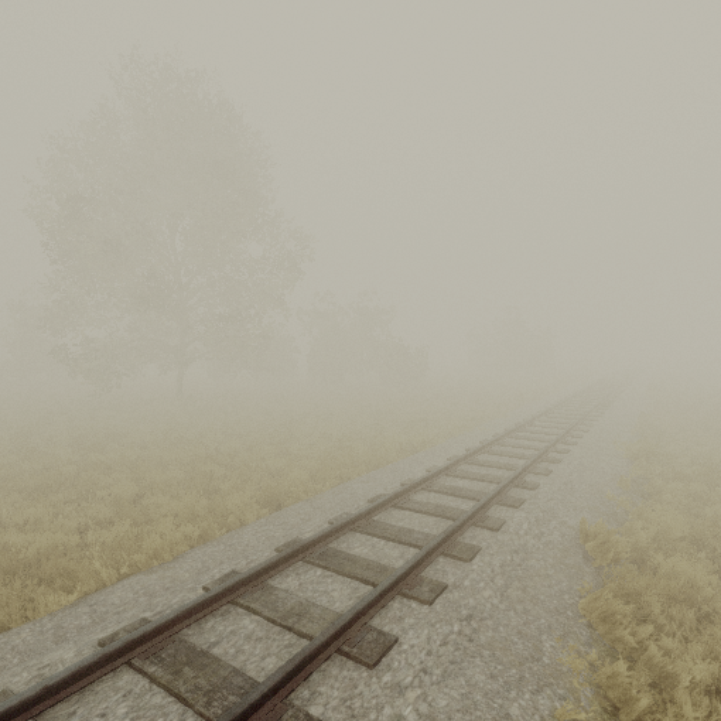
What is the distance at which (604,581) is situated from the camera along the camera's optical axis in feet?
19.5

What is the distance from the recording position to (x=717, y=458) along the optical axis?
41.6 ft

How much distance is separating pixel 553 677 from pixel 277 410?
64.4ft

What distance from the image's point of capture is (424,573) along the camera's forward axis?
5966 mm

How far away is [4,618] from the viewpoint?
5783 mm

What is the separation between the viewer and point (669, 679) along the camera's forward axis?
187 inches

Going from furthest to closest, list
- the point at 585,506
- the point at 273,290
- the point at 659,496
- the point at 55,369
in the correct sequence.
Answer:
the point at 55,369
the point at 273,290
the point at 659,496
the point at 585,506

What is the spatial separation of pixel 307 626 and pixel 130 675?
5.43ft

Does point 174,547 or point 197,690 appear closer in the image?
point 197,690

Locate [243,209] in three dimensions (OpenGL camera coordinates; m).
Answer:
(-5.76, 7.44, -22.62)

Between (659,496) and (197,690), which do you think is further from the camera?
(659,496)

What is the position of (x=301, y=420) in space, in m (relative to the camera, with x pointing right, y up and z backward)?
(-2.60, -2.71, -20.30)

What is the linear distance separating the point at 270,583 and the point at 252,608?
644 millimetres

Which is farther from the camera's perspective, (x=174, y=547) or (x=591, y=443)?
(x=591, y=443)

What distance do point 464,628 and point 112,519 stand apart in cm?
737

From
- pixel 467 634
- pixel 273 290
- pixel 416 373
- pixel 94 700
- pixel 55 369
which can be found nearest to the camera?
pixel 94 700

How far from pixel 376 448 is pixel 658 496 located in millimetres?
7197

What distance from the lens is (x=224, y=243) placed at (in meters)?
22.6

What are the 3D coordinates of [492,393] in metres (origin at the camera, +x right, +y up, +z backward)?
(8.70, -2.22, -29.46)

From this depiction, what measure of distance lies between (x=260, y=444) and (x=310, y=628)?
10.3m

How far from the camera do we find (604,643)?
16.7 ft
